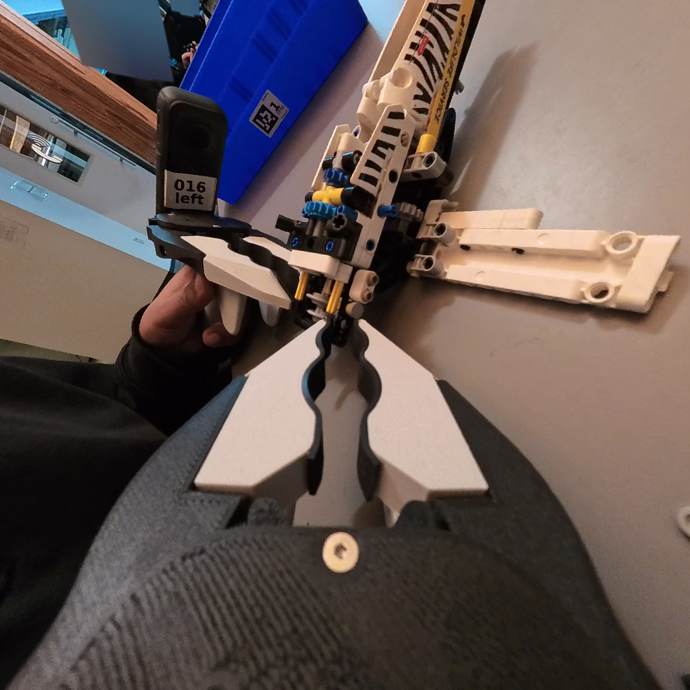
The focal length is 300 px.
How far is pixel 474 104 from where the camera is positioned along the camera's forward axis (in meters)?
0.173

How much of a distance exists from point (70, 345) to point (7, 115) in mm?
2520

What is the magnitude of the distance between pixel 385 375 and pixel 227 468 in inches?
2.06

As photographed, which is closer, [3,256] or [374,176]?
[374,176]

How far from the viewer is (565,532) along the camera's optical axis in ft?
0.185

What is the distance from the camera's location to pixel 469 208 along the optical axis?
6.06 inches

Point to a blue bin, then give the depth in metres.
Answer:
(265, 69), 0.312 metres

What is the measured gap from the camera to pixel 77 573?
0.194 m

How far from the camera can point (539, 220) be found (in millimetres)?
122

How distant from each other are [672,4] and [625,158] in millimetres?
66

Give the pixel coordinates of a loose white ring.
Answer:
(688, 523)

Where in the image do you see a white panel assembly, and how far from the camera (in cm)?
(525, 257), 12.2 cm

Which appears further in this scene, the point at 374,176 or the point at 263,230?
the point at 263,230

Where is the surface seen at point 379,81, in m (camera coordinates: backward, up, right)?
(-0.137, 0.121, 0.016)

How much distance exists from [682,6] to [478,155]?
0.253 feet

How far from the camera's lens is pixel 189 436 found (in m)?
0.074

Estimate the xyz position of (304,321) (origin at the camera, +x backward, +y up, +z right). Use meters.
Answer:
(-0.172, 0.013, -0.023)

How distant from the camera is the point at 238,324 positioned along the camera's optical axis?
0.210m

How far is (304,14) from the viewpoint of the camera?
28.4 centimetres

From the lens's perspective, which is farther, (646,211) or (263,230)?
(263,230)
